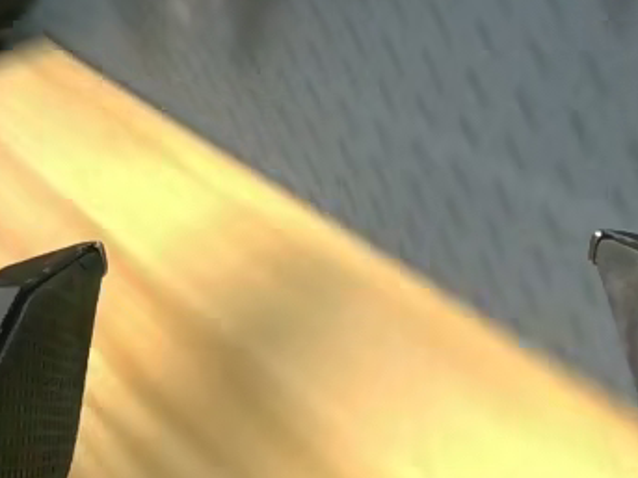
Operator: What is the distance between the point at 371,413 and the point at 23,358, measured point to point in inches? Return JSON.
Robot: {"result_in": 9.3}
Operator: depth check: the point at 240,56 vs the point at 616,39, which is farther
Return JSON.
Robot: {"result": "point at 240,56"}
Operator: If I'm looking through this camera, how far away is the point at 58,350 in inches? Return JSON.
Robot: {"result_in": 3.4}
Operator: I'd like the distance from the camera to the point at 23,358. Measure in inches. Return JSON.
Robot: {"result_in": 3.0}
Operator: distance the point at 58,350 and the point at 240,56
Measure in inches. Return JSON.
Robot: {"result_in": 13.7}
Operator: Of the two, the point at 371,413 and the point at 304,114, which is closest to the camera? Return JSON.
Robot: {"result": "point at 371,413"}
